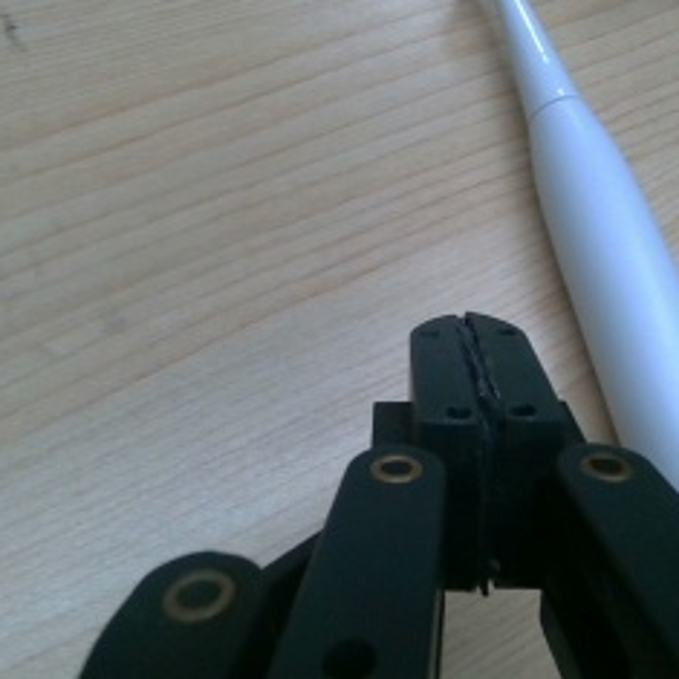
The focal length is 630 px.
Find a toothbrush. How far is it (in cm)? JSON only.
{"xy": [622, 258], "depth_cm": 14.2}
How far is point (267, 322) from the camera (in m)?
0.150
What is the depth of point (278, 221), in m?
0.162
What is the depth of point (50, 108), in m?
0.170
